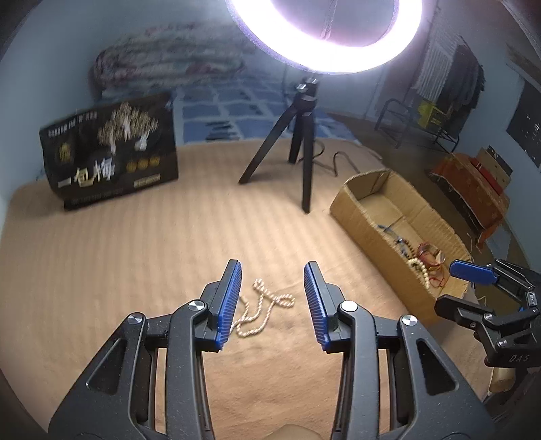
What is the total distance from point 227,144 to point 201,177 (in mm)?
113

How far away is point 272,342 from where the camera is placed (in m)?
0.191

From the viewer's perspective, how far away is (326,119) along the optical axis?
67.7cm

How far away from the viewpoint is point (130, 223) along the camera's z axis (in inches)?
9.95

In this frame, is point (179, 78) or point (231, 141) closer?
point (231, 141)

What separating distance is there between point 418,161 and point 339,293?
1919mm

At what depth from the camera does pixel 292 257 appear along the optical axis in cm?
27.0

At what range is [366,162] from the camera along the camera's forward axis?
49.4 cm

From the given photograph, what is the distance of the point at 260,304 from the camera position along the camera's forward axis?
0.718 feet

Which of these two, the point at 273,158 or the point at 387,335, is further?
the point at 273,158

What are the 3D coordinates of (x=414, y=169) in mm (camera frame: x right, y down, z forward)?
(1111, -346, 1319)

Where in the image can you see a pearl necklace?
(260, 311)

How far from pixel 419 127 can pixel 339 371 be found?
217.5 centimetres

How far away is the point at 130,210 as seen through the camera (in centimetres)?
26.6

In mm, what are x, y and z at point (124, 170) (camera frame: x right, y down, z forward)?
(-224, -66, 256)

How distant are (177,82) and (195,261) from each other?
87.1 cm

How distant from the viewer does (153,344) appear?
0.205ft
